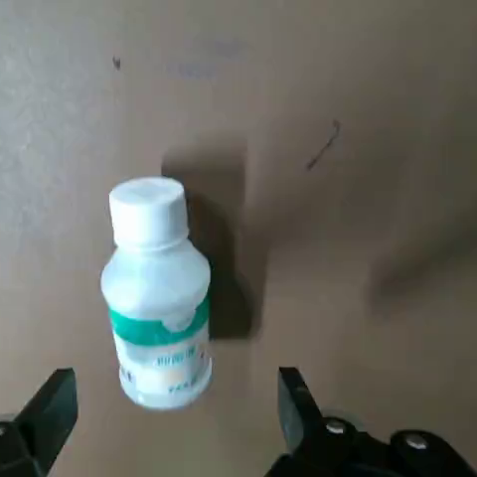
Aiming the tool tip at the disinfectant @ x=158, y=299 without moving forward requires 1 cm left and 3 cm up.
